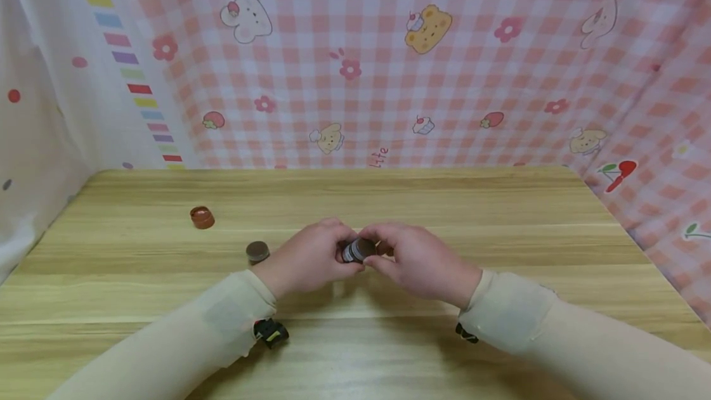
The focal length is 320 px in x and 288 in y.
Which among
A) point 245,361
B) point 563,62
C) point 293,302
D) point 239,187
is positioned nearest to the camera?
point 245,361

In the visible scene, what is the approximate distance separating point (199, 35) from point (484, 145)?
0.538 meters

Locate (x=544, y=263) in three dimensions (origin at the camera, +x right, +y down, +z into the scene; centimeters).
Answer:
(29.0, 10.8, 49.1)

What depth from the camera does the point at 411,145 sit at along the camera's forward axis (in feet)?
2.085

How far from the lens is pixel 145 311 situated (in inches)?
17.01

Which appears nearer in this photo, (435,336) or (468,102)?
(435,336)

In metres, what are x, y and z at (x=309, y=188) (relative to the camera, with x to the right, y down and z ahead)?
(-0.091, -0.026, 0.633)

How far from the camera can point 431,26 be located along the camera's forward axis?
46.2cm

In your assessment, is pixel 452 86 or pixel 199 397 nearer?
pixel 199 397

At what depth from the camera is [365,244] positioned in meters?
0.418

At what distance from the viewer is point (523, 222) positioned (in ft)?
1.878

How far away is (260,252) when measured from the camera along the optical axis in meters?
0.481

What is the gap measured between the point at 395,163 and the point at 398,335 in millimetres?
380

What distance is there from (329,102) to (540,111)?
1.233ft

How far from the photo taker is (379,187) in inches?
25.20

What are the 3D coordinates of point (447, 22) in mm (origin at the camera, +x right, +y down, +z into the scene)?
(130, -281, 459)

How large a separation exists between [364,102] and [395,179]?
0.187 metres

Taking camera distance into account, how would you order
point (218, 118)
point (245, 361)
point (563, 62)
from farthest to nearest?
point (218, 118) > point (563, 62) > point (245, 361)

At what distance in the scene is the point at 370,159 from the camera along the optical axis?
26.05 inches

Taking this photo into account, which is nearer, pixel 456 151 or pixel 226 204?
pixel 226 204

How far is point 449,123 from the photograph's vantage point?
599 millimetres

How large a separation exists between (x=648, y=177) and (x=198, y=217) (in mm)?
741

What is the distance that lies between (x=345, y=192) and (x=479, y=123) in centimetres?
28.9
